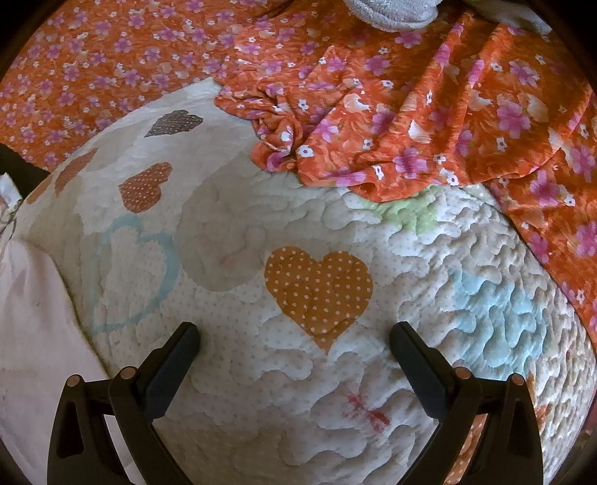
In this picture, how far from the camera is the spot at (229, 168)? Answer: The spot at (229, 168) sits about 173 mm away.
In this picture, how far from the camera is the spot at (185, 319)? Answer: The spot at (185, 319) sits about 111 mm away.
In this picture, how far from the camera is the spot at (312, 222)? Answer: The spot at (312, 222) sits about 143 mm away.
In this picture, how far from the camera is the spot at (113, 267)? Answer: The spot at (113, 267) sits about 125 mm away.
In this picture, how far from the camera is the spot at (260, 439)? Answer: The spot at (260, 439) sits about 78 mm away.
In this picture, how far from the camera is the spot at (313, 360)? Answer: The spot at (313, 360) sits about 99 mm away.
